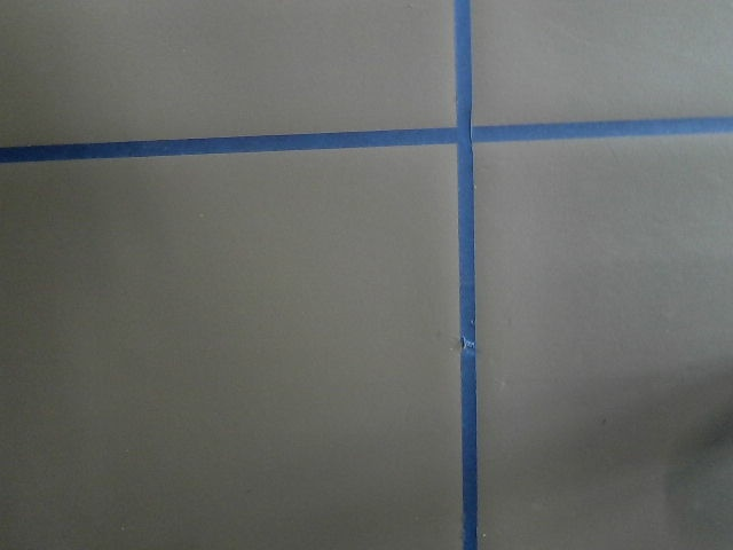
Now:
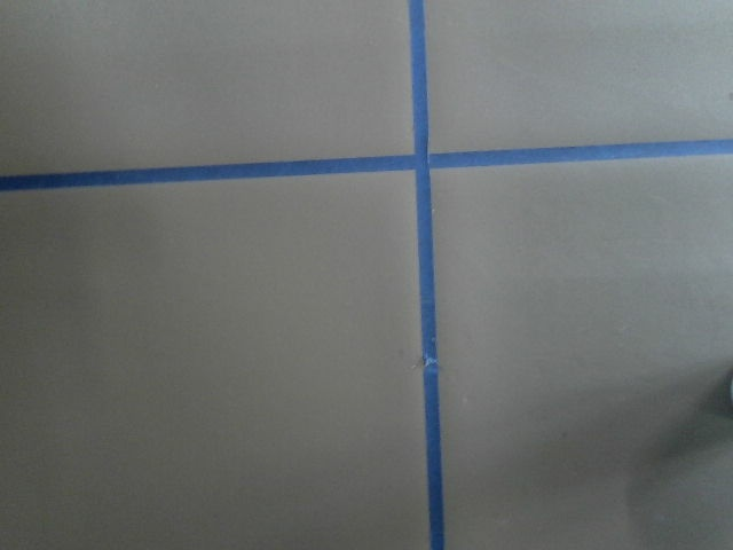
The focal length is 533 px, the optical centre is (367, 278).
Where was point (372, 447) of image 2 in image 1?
[406, 429]
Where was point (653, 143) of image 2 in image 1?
[712, 118]
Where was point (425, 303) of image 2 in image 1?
[464, 284]
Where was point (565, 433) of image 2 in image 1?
[604, 419]
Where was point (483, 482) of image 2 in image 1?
[519, 467]
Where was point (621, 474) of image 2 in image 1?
[660, 461]
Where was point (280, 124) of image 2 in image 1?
[314, 93]
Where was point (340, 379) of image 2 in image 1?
[374, 361]
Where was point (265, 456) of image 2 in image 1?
[297, 437]
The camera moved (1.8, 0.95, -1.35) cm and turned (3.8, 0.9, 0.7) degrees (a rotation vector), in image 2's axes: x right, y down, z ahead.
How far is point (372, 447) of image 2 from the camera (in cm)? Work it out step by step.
Match in image 1: (406, 429)
Lens distortion: small
Without the rotation = (406, 429) rotated by (-3.8, -0.9, -0.7) degrees = (400, 467)
Disparity in x = 400 - 372 = 28 px
Pixels from centre = 400 - 367 = 33 px
Depth = (focal length * move right - pixels from centre * move ahead) / disparity = (533 * 1.8 - 33 * (-1.35)) / 28 = (959.4 - (-44.55)) / 28 = 1003.95 / 28 = 35.9 cm
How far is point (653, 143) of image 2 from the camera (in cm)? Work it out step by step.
Match in image 1: (712, 118)
Lens distortion: small
Without the rotation = (712, 118) rotated by (-3.8, -0.9, -0.7) degrees = (693, 153)
Disparity in x = 693 - 653 = 40 px
Pixels from centre = 693 - 367 = 326 px
Depth = (focal length * move right - pixels from centre * move ahead) / disparity = (533 * 1.8 - 326 * (-1.35)) / 40 = (959.4 - (-440.1)) / 40 = 1399.5 / 40 = 35.0 cm
